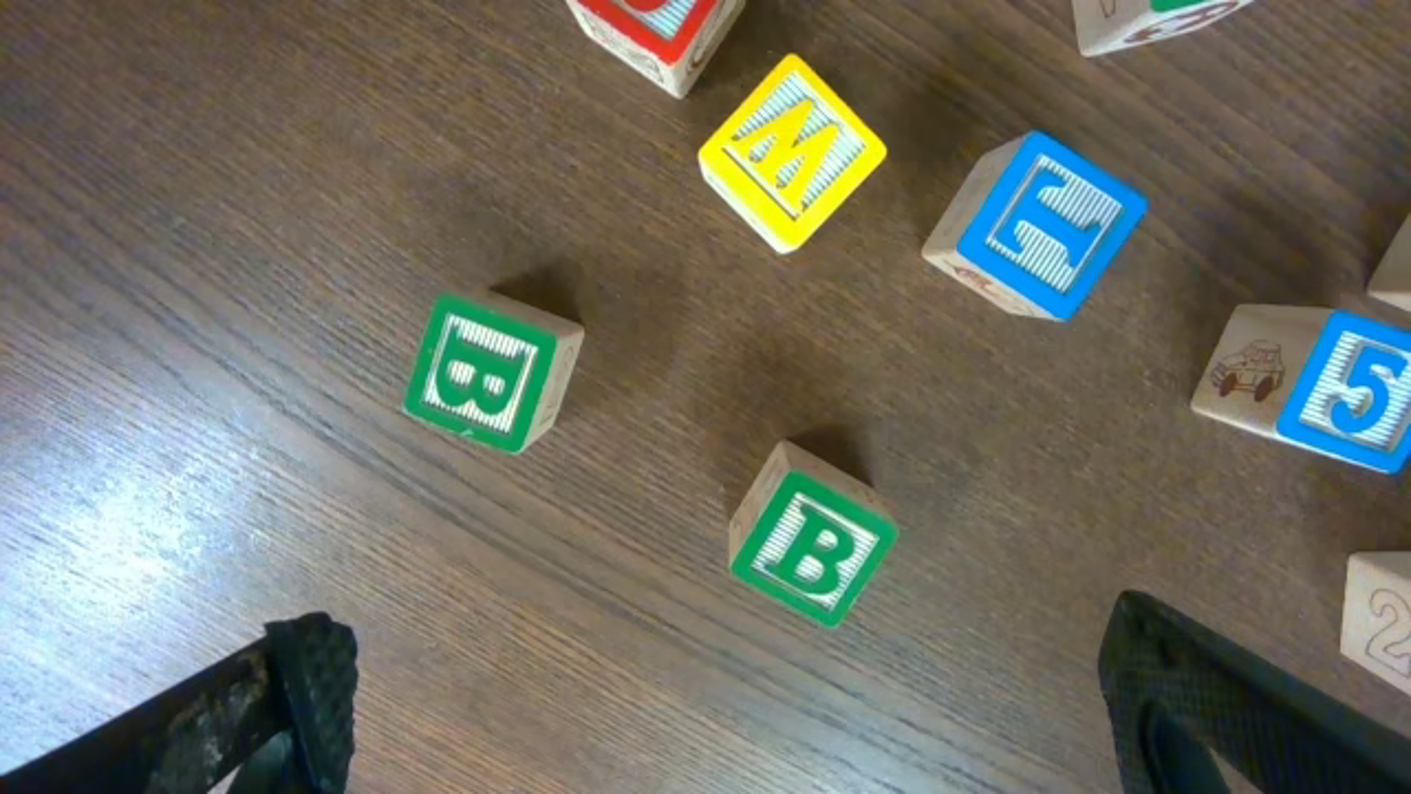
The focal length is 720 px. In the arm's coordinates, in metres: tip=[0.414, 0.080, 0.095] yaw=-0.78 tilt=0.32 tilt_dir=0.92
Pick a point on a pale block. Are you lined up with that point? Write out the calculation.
Pale block: at (1379, 572)
Spot straight below the gripper: (719, 470)
Gap right in the picture ≈ 0.172 m
Gap up in the picture ≈ -0.023 m
Picture right, in the arm's axes = (cos(yaw), sin(yaw)) = (cos(-0.78), sin(-0.78)) = (0.711, -0.703)
Picture up, in the arm's axes = (-sin(yaw), cos(yaw)) = (0.703, 0.711)
Move = gap right × picture right + gap up × picture up = 0.172 × (0.711, -0.703) + (-0.023) × (0.703, 0.711) = (0.106, -0.137) m
Goal = tip + move = (0.414, 0.080) + (0.106, -0.137) = (0.520, -0.057) m
Length of the move = √(0.106² + (-0.137)²) = 0.173 m
Lined up (within 0.02 m)? 0.173 ≥ 0.02, so no
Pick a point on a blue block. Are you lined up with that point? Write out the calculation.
Blue block: at (1345, 417)
Spot straight below the gripper: (719, 470)
Gap right in the picture ≈ 0.139 m
Gap up in the picture ≈ 0.022 m
Picture right, in the arm's axes = (cos(yaw), sin(yaw)) = (cos(-0.78), sin(-0.78)) = (0.711, -0.703)
Picture up, in the arm's axes = (-sin(yaw), cos(yaw)) = (0.703, 0.711)
Move = gap right × picture right + gap up × picture up = 0.139 × (0.711, -0.703) + 0.022 × (0.703, 0.711) = (0.114, -0.082) m
Goal = tip + move = (0.414, 0.080) + (0.114, -0.082) = (0.528, -0.002) m
Length of the move = √(0.114² + (-0.082)²) = 0.140 m
Lined up (within 0.02 m)? 0.140 ≥ 0.02, so no
